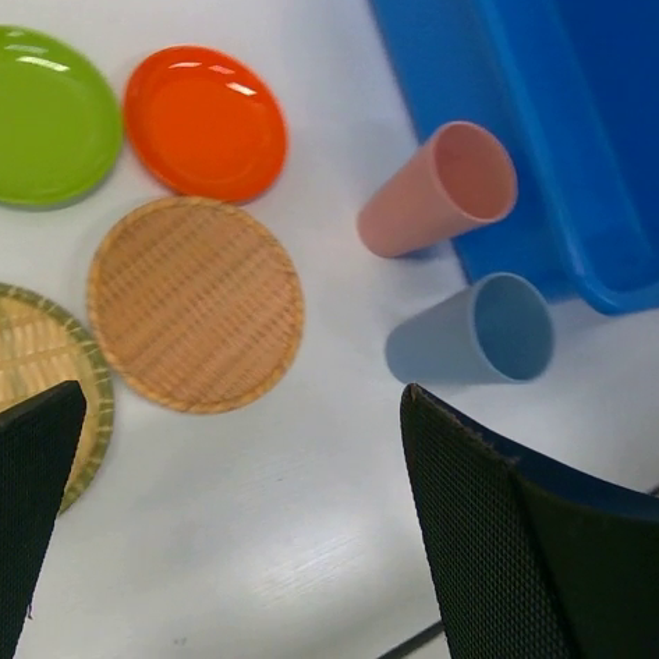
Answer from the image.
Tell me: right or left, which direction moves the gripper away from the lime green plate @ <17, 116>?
right

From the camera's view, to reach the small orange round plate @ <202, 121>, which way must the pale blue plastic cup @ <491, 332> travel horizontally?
left

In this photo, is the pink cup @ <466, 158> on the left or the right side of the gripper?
right

